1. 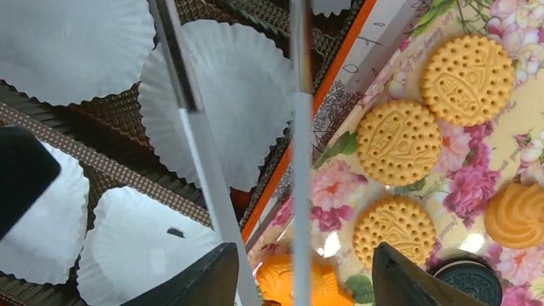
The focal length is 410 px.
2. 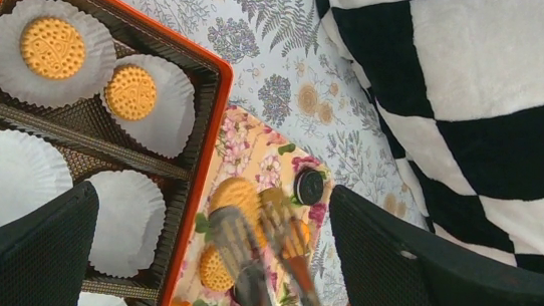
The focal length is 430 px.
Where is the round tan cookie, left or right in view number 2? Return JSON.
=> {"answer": "left"}
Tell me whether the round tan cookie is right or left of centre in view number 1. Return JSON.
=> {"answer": "right"}
